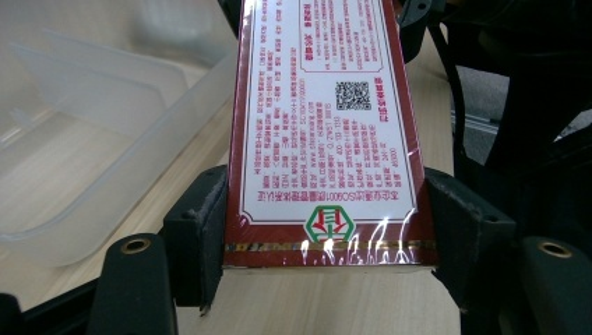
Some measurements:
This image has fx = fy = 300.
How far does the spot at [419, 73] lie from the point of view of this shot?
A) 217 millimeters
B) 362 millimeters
B

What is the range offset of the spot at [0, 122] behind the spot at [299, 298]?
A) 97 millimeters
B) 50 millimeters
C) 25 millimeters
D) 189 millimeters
B

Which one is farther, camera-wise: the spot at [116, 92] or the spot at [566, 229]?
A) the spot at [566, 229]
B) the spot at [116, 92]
A

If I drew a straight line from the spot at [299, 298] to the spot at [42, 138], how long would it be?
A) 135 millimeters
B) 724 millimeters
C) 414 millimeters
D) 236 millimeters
D

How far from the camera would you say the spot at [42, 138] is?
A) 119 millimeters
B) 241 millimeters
B

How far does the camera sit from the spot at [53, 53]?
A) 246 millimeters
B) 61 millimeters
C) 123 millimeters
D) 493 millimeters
A

